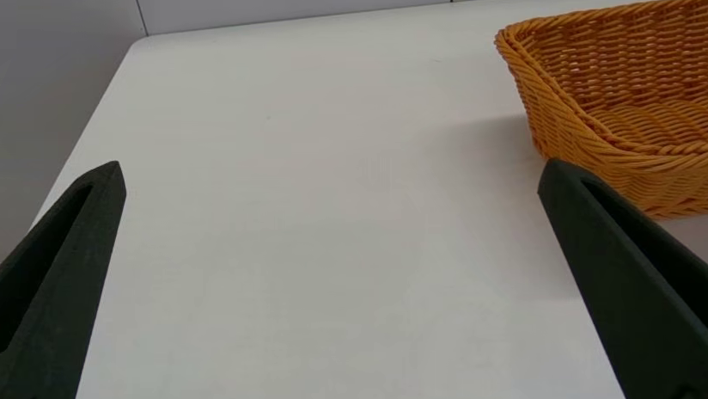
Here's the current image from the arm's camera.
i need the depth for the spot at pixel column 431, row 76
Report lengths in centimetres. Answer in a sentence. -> Looking through the camera, the spot at pixel column 431, row 76 is about 57.7cm away.
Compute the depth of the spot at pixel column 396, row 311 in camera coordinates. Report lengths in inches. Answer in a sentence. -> The spot at pixel column 396, row 311 appears at a camera distance of 14.2in.
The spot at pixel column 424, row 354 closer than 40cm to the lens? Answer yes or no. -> Yes
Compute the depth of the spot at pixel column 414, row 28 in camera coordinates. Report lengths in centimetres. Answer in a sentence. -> From where the picture was taken, the spot at pixel column 414, row 28 is about 65.8cm away.
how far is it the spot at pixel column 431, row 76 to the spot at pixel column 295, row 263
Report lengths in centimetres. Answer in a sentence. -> distance from the spot at pixel column 431, row 76 to the spot at pixel column 295, row 263 is roughly 27.9cm
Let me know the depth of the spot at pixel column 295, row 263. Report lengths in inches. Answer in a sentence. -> The depth of the spot at pixel column 295, row 263 is 15.4in.
